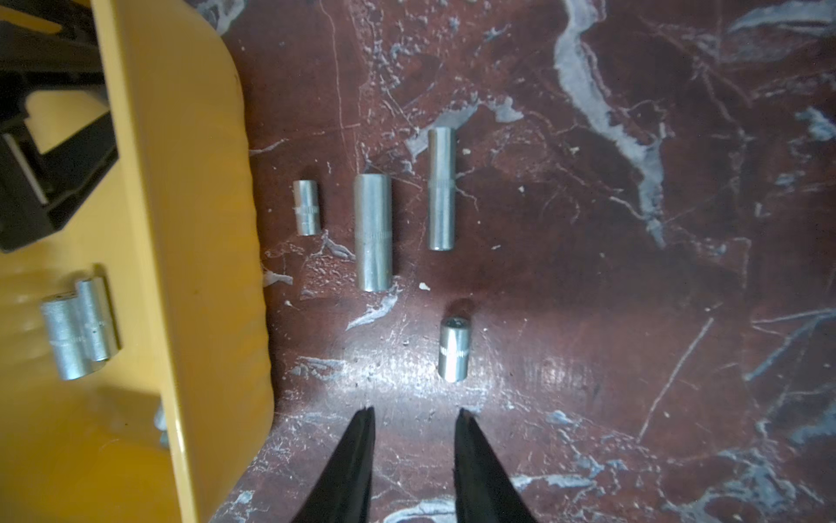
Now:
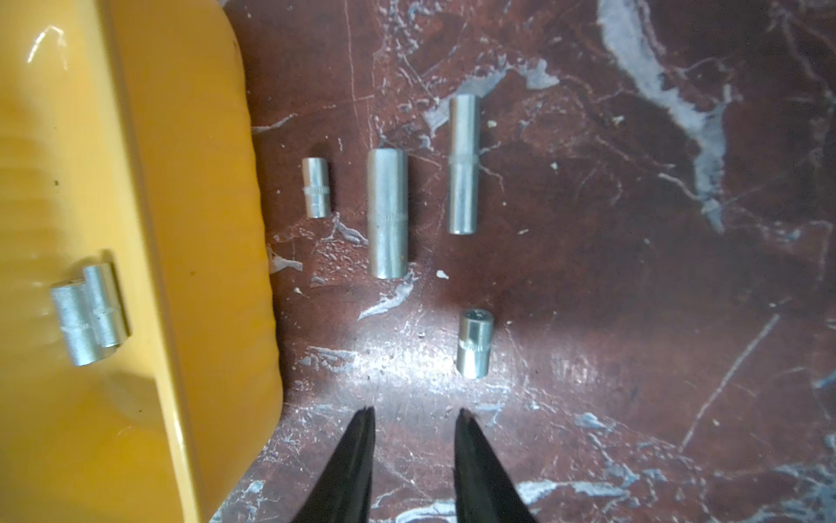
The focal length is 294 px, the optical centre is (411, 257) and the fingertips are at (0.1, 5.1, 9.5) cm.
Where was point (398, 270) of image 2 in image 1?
[383, 283]
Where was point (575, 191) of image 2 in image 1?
[540, 212]
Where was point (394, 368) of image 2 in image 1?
[381, 375]
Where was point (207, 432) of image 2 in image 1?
[203, 439]
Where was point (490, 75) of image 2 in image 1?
[463, 109]
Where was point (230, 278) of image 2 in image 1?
[226, 293]
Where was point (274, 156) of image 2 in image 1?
[265, 177]
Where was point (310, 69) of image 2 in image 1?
[300, 99]
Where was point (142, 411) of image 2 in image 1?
[128, 424]
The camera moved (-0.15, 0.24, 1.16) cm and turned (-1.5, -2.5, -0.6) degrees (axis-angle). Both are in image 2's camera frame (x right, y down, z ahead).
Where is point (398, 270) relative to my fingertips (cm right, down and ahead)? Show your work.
Match in image 1: (383, 283)
Lens distortion: small
Without the rotation = (383, 283) rotated by (1.5, 2.5, 0.6) degrees = (396, 275)
Disparity in y = 275 − 270 = 5 px, too small to triangulate
Estimated depth ≈ 12.2 cm
Right of the camera = (x − centre x) × depth ÷ focal length = (398 − 411) × 12.2 ÷ 294 = -0.5 cm
Down from the camera = (y − centre y) × depth ÷ focal length = (270 − 257) × 12.2 ÷ 294 = 0.5 cm
Offset = (right, down, depth) − fingertips = (-0.5, 0.5, 12.2) − (0.1, 5.1, 9.5) = (-0.6, -4.6, 2.7) cm
Between the fingers? no
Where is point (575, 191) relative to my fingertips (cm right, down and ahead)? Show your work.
Match in image 1: (540, 212)
Lens distortion: small
Without the rotation = (540, 212) rotated by (1.5, 2.5, 0.6) degrees = (557, 205)
Disparity in x = 557 − 575 = -18 px
Pixels from centre = 557 − 411 = 146 px
Depth = (focal length × move right − pixels from centre × move ahead) ÷ disparity = (294 × (-0.15) − 146 × 1.16) ÷ (-18) = (-44.1 − 169.36) ÷ (-18) = -213.46 ÷ (-18) = 11.9 cm
Right of the camera ≈ 6.7 cm
Down from the camera ≈ -2.5 cm
Offset = (right, down, depth) − fingertips = (6.7, -2.5, 11.9) − (0.1, 5.1, 9.5) = (6.6, -7.6, 2.4) cm
Between the fingers? no
